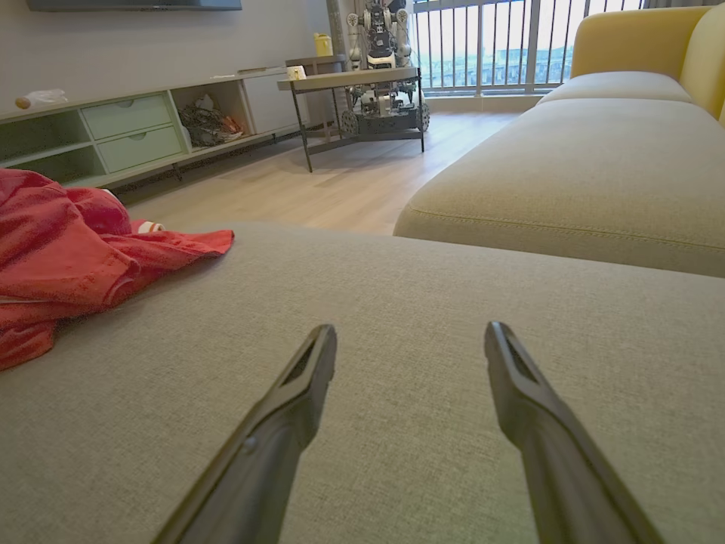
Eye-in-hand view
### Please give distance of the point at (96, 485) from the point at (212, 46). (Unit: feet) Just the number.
9.8

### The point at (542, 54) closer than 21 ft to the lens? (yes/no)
yes

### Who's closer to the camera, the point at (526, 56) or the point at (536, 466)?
point at (536, 466)

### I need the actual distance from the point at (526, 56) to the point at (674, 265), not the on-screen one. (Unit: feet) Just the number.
11.9

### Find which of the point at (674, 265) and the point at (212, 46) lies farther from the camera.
point at (212, 46)

